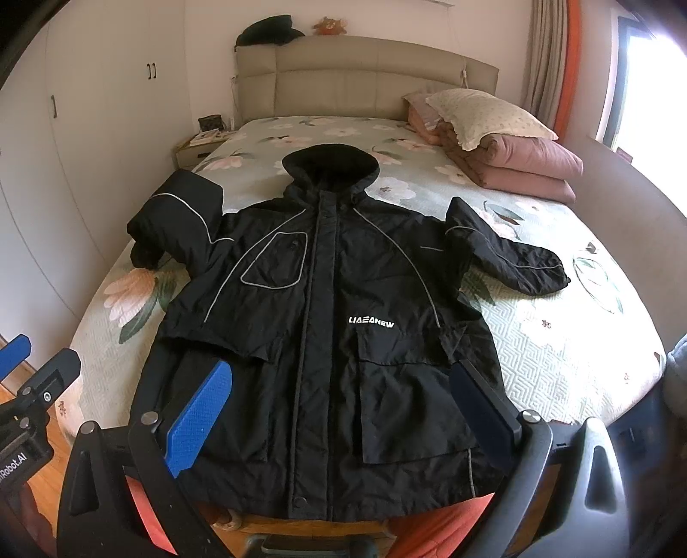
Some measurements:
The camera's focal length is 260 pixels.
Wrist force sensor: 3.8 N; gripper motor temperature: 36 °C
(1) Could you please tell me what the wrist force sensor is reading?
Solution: The wrist force sensor is reading 3.8 N.
(2) camera to pixel (224, 377) distance pls
Use cm. Round it.
Solution: 10cm
(3) Quick one: depth of the bed at pixel (558, 343)? Use cm. Round it.
Solution: 39cm
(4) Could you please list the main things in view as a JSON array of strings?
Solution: ["black hooded jacket", "bed", "floral bedspread", "pillows", "folded pink bedding", "nightstand", "white wardrobe", "curtains", "window", "gripper jaws"]
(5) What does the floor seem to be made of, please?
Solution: Wood or wood-look laminate
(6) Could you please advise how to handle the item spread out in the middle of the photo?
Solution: Fold the sleeves of the jacket inward first, gripping the fabric gently so it doesn't snag.
